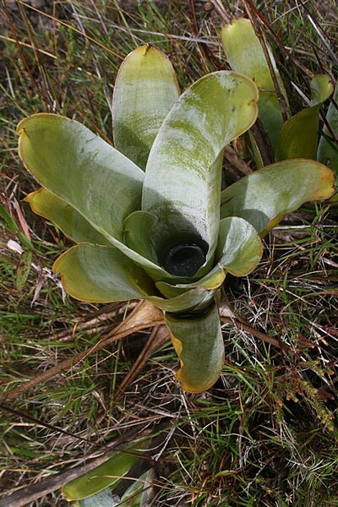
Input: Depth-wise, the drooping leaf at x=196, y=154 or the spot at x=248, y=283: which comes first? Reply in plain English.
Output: Looking at the drooping leaf at x=196, y=154 and the spot at x=248, y=283, what sits nearer the lens is the drooping leaf at x=196, y=154.
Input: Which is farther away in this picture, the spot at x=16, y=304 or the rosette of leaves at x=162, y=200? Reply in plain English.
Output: Seen from the camera, of the spot at x=16, y=304 and the rosette of leaves at x=162, y=200 the further one is the spot at x=16, y=304.
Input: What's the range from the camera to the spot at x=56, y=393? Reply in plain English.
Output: From the lens, the spot at x=56, y=393 is about 1.39 metres away.
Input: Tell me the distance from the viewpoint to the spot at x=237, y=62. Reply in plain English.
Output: From the lens, the spot at x=237, y=62 is about 1.32 metres away.
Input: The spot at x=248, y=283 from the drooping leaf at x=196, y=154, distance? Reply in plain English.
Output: The estimated distance from the drooping leaf at x=196, y=154 to the spot at x=248, y=283 is 0.28 metres.
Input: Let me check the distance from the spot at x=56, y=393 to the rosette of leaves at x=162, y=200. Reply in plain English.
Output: Measured point to point, the spot at x=56, y=393 and the rosette of leaves at x=162, y=200 are 0.40 metres apart.
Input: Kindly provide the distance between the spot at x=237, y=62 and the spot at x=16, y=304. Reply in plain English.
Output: From the spot at x=237, y=62 to the spot at x=16, y=304 it is 0.55 metres.
